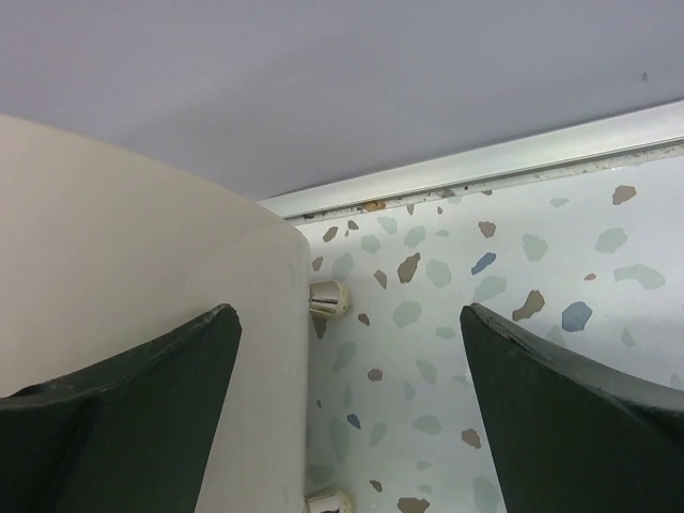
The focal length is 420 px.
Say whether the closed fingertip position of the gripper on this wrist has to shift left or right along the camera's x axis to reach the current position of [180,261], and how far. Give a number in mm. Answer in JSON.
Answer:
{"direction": "left", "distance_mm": 59}

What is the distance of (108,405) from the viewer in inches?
2.85

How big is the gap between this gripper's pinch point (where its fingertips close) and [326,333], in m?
0.141

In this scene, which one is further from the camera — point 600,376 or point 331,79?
point 331,79

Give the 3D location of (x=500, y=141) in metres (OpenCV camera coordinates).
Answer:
(0.094, -0.076, 0.262)

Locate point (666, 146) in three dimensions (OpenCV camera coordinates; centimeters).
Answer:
(16.4, -6.0, 21.5)

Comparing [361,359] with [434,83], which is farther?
[361,359]

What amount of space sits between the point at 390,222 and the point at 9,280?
204mm

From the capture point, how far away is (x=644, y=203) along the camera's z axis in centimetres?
19.7

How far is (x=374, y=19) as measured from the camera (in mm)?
182

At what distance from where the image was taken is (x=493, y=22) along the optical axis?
179 millimetres

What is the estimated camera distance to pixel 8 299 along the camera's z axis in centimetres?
11.0

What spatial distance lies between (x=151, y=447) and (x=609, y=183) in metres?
0.224

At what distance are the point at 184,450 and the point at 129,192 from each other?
84 millimetres

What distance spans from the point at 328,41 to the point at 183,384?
0.544ft

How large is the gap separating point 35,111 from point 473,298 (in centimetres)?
29.8

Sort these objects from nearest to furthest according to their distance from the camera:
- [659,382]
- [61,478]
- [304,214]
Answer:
[61,478] < [659,382] < [304,214]

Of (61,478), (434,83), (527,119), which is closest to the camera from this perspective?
(61,478)

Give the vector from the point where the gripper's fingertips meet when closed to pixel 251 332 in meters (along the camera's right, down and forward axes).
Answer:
(-0.038, 0.010, 0.020)

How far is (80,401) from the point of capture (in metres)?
0.066

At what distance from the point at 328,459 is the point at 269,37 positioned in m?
0.243

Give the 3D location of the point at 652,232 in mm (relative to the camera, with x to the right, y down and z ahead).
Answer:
(141, -14, 193)

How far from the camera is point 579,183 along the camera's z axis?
21.6cm

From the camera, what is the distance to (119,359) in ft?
0.308

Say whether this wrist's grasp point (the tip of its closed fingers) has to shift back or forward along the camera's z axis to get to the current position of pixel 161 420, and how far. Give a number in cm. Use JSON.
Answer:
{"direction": "back", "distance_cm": 5.7}

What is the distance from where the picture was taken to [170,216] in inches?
5.82

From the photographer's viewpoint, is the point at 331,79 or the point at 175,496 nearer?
the point at 175,496
